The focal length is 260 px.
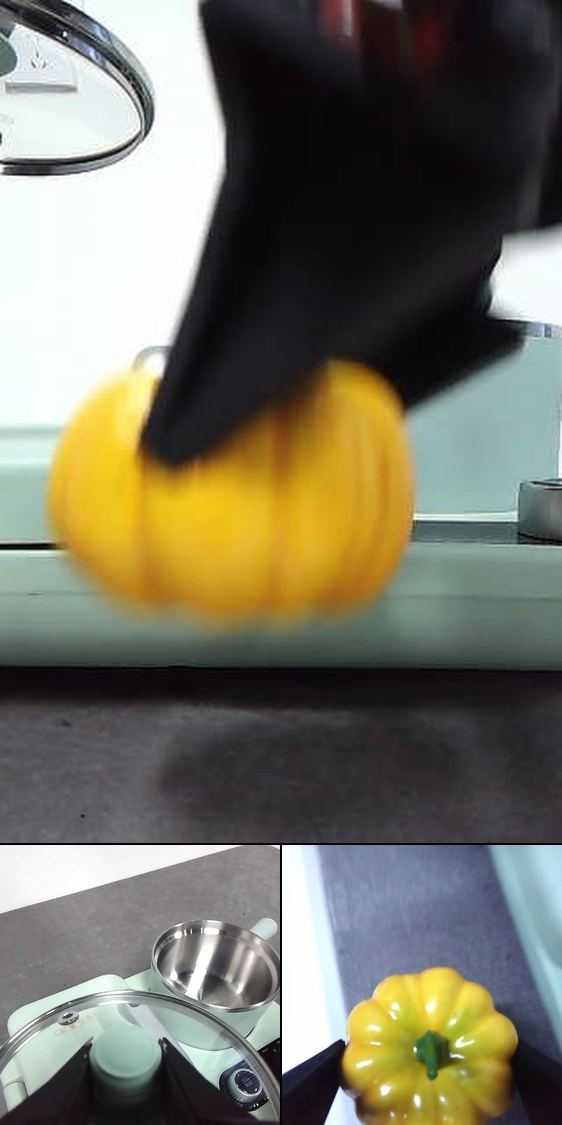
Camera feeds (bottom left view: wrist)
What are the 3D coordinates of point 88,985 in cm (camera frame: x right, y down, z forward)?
(-7.3, 0.1, 37.1)

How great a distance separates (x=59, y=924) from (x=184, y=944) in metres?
0.335

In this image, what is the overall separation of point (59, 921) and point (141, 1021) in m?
0.449

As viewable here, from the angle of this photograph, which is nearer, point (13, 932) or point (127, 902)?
point (13, 932)

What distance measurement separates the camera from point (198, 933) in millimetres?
383

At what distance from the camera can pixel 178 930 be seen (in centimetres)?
36.9

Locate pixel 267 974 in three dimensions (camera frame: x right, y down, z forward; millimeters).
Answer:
(162, -13, 349)

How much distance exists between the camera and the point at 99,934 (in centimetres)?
57.9

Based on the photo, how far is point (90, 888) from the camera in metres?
0.705

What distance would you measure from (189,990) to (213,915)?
0.992 ft

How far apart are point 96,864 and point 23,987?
38.3 cm

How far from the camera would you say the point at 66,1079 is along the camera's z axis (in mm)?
86

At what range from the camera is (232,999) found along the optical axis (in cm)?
39.5

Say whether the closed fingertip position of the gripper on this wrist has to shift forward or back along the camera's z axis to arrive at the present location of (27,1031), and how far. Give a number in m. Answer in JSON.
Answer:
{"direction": "forward", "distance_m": 0.039}

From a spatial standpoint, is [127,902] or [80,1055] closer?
[80,1055]

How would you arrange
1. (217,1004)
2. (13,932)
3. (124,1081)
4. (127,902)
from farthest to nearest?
(127,902) → (13,932) → (217,1004) → (124,1081)

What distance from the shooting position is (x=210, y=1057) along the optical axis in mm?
330

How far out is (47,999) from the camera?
1.158 ft

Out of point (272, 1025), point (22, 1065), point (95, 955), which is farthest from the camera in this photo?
point (95, 955)

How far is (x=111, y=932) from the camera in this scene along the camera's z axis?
58.5 centimetres

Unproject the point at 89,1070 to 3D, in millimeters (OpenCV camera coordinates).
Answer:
(-20, 33, 103)

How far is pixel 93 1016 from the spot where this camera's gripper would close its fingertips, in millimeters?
65

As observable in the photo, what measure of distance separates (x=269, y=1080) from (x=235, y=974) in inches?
10.40

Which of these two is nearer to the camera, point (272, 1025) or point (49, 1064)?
point (49, 1064)

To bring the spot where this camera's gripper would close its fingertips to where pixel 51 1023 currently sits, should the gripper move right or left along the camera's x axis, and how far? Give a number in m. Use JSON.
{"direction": "left", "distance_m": 0.052}

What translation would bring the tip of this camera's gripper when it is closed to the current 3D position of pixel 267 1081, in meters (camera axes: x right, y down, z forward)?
(0.073, 0.022, 0.023)

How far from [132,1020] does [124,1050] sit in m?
0.119
